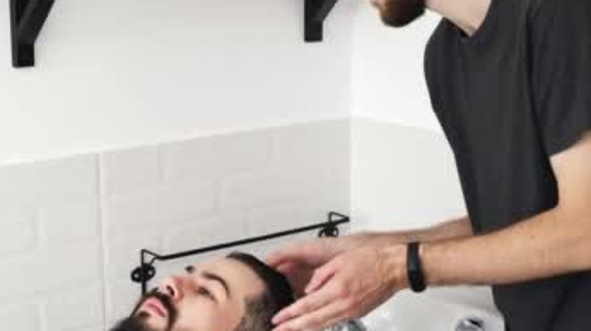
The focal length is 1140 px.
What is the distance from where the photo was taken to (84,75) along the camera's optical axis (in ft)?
6.82

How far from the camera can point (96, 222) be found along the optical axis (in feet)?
6.95

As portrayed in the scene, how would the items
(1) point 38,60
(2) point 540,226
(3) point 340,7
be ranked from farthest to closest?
1. (3) point 340,7
2. (1) point 38,60
3. (2) point 540,226

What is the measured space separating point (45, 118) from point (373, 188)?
0.75 metres

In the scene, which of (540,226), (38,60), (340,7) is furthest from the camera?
(340,7)

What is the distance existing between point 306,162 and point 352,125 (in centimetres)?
15

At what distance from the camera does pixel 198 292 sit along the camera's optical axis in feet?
5.54

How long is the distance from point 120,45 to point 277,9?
0.38 meters

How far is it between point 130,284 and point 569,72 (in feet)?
3.35

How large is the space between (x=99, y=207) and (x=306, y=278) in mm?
467

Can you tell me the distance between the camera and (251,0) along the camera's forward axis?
90.2 inches

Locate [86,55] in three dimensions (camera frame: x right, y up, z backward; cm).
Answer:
(-38, 20, -208)

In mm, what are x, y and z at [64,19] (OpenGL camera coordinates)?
(-413, 261, -2040)

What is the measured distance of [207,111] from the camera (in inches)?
88.6

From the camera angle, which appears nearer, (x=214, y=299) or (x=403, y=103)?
(x=214, y=299)

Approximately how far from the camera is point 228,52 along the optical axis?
7.44 feet

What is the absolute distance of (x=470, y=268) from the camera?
5.08 ft

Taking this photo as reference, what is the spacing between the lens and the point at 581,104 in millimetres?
1484

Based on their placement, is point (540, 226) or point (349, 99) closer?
point (540, 226)

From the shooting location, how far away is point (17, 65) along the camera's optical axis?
199 centimetres

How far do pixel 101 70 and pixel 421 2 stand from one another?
0.68 m

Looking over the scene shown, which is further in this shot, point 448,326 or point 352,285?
point 448,326

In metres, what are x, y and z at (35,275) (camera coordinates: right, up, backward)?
(-0.46, -0.20, -2.06)
